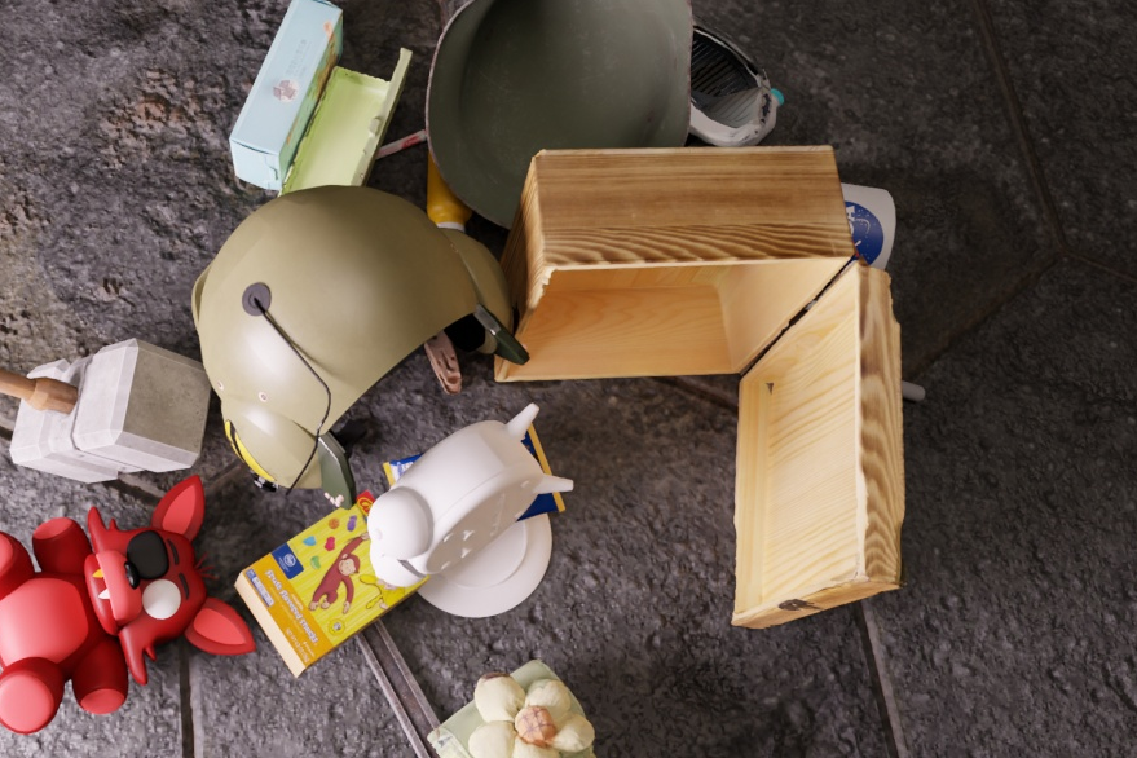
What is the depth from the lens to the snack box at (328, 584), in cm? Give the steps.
Edge pixels: (236, 589), (372, 498)
Actual size across the line of sight ≈ 13.3 cm
Size in the image = sqrt((372 - 236)^2 + (589 - 498)^2) = 164 px
Focal length ≈ 1190 px
Distance = focal length * actual size / size in the image = 1190 * 13.3 / 164 = 96.5 cm
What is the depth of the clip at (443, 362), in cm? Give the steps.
Edge pixels: (433, 335), (458, 393)
Actual size across the line of sight ≈ 5.7 cm
Size in the image = sqrt((458 - 433)^2 + (393 - 335)^2) = 63 px
Distance = focal length * actual size / size in the image = 1190 * 5.7 / 63 = 107.7 cm
